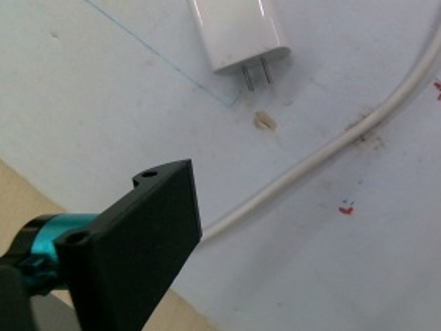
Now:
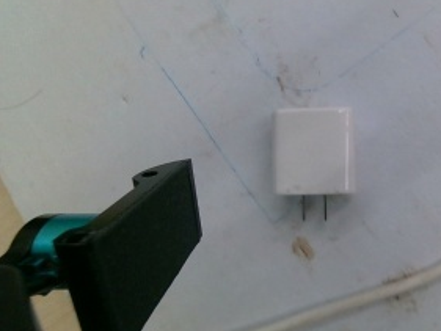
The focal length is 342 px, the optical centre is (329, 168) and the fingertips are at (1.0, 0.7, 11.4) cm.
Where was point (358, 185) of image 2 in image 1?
[292, 42]
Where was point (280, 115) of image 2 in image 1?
out of view
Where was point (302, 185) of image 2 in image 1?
[233, 54]
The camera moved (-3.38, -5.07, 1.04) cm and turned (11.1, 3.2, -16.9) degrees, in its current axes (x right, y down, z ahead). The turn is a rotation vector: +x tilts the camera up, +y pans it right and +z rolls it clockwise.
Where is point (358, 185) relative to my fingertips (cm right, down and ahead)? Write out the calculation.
Same point in image 1: (292, 42)
Lens distortion: small
Corrected for the turn = (292, 42) rotated by (-11.1, -3.2, 16.9) degrees = (302, 104)
Parallax in y = 104 − 185 = -81 px
Pixels from centre = 104 − 168 = -64 px
Depth = (focal length × move down − pixels from centre × move ahead) / parallax = (342 × (-5.07) − (-64) × 1.04) / (-81) = (-1733.94 − (-66.56)) / (-81) = -1667.38 / (-81) = 20.6 cm
Right of the camera = (x − centre x) × depth / focal length = (358 − 329) × 20.6 / 342 = 1.7 cm
Down from the camera = (y − centre y) × depth / focal length = (185 − 168) × 20.6 / 342 = 1.0 cm
Offset = (right, down, depth) − fingertips = (1.7, 1.0, 20.6) − (1.0, 0.7, 11.4) = (0.7, 0.3, 9.2) cm
If I closed now, would that point be between the fingertips? no
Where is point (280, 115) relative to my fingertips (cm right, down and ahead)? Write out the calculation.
Same point in image 1: out of view, so can't triangulate
Estimated depth ≈ 19.3 cm
Right of the camera = (x − centre x) × depth / focal length = (280 − 329) × 19.3 / 342 = -2.8 cm
Down from the camera = (y − centre y) × depth / focal length = (115 − 168) × 19.3 / 342 = -3.0 cm
Offset = (right, down, depth) − fingertips = (-2.8, -3.0, 19.3) − (1.0, 0.7, 11.4) = (-3.8, -3.7, 7.9) cm
If I closed now, would that point be between the fingertips? no
